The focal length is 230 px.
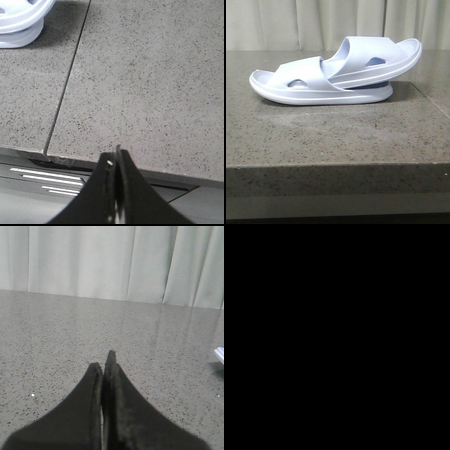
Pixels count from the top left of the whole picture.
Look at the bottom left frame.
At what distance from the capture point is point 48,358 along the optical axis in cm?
34.0

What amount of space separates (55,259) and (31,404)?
544 millimetres

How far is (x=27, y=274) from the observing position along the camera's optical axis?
0.699 m

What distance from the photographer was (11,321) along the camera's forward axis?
1.526ft

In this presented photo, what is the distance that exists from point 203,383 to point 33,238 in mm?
604

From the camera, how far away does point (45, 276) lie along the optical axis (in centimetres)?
70.4

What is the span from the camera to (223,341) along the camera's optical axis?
47.7cm

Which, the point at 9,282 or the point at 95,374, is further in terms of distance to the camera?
the point at 9,282

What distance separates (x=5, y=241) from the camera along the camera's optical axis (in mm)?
658

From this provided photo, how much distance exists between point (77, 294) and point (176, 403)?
539 mm

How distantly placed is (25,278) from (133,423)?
2.375 feet

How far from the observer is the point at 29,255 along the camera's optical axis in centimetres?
67.7

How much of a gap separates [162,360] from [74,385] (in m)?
0.152

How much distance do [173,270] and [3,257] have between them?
51.7 centimetres

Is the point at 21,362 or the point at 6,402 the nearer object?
the point at 6,402

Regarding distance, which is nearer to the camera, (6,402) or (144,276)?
(6,402)

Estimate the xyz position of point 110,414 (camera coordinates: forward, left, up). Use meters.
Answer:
(0.094, 0.001, -0.031)

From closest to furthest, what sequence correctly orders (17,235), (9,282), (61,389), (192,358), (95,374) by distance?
(95,374), (61,389), (192,358), (17,235), (9,282)

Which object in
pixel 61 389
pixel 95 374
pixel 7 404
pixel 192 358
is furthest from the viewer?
pixel 192 358

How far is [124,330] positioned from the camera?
1.586 ft

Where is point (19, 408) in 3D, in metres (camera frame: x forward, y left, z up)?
(0.239, 0.096, -0.072)

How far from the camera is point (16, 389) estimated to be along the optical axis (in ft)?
0.873

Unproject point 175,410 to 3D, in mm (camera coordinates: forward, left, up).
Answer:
(261, -70, -80)
